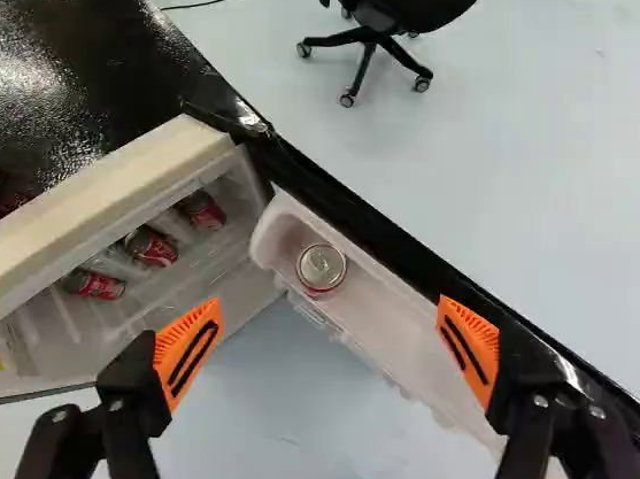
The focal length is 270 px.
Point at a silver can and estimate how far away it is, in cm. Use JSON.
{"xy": [322, 263], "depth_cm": 29.9}
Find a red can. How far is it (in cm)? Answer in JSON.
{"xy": [201, 208], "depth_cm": 56.8}
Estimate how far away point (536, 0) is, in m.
1.59
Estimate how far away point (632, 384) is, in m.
0.96
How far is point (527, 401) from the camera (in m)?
0.11
